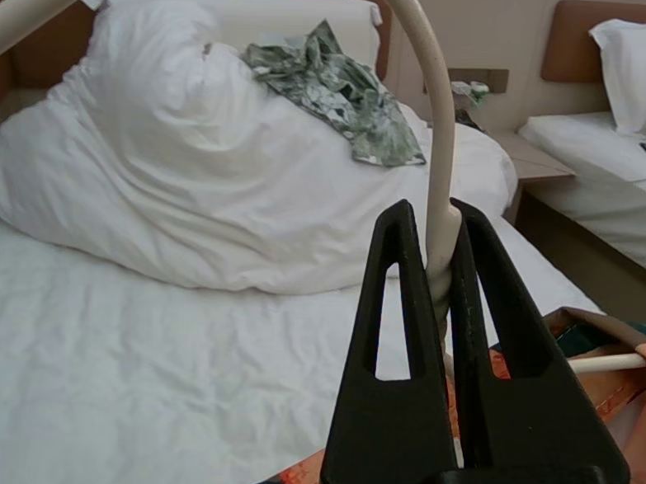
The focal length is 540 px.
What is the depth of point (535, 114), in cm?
212.5
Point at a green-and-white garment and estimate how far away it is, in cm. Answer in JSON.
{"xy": [341, 95], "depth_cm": 98.5}
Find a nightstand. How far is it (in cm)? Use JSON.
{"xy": [535, 165], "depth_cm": 184.3}
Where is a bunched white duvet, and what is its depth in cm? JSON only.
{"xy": [200, 169], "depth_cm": 92.0}
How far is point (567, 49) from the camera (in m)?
2.021
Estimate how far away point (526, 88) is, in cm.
206.4
